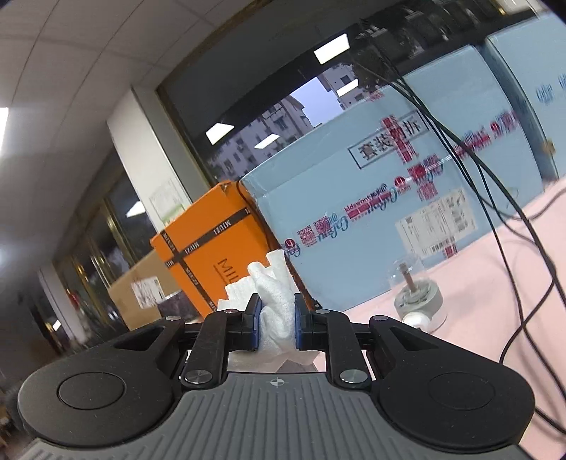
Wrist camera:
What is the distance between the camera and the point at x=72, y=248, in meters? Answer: I'd say 3.62 m.
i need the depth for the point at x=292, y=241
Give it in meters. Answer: Its depth is about 0.44 m.
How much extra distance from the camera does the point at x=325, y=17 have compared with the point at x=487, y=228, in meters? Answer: My estimate is 2.05 m.
